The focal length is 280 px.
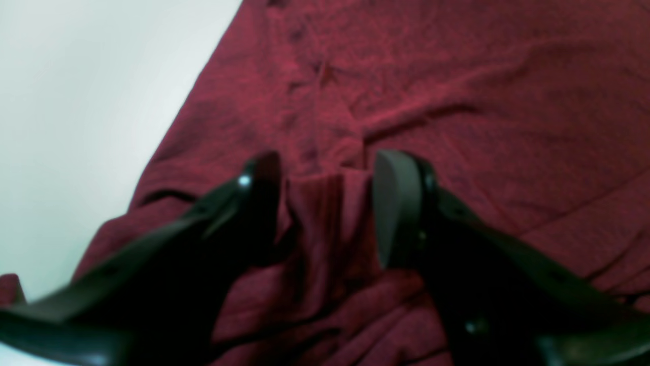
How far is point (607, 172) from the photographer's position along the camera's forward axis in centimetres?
16.1

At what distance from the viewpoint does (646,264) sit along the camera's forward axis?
0.14m

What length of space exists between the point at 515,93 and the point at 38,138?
0.31 m

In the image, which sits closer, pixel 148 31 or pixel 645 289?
pixel 645 289

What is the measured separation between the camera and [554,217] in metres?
0.15

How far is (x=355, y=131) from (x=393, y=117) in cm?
2.6

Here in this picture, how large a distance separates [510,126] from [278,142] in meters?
0.14

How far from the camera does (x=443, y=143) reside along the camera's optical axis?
171 mm

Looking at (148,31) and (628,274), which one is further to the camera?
(148,31)

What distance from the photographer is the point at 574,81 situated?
0.596 ft

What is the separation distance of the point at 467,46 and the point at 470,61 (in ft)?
0.04

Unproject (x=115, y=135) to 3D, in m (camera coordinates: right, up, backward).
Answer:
(-0.134, 0.031, -0.170)

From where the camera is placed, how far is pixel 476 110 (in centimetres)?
17.5

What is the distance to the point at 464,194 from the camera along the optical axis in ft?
0.53

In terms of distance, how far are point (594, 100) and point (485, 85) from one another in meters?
0.07

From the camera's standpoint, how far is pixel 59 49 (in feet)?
0.62

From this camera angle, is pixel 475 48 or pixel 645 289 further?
pixel 475 48

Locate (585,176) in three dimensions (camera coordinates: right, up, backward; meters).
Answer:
(0.151, 0.006, -0.161)

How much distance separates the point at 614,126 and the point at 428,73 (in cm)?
11.9

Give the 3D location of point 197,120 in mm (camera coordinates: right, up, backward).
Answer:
(-82, 40, -170)

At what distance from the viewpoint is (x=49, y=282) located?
5.84 inches
